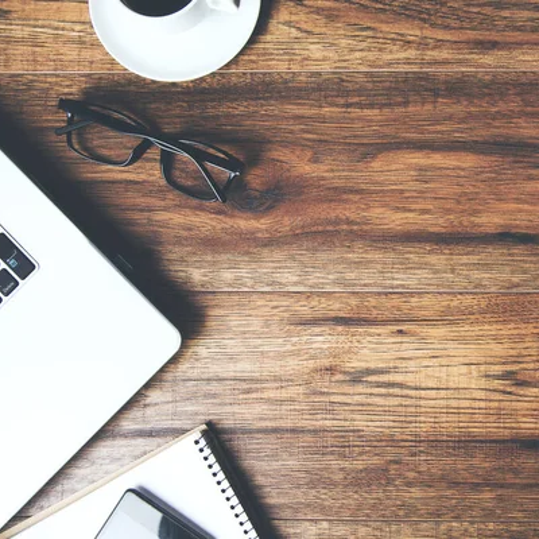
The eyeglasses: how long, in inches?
Looks like 5.5 inches.

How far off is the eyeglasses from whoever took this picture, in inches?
The depth is 28.6 inches.

